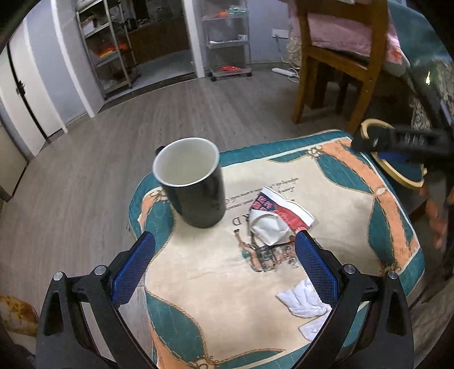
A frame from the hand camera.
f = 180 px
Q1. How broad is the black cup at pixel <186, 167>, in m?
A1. About 0.072 meters

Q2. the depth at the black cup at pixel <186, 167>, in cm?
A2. About 23.9 centimeters

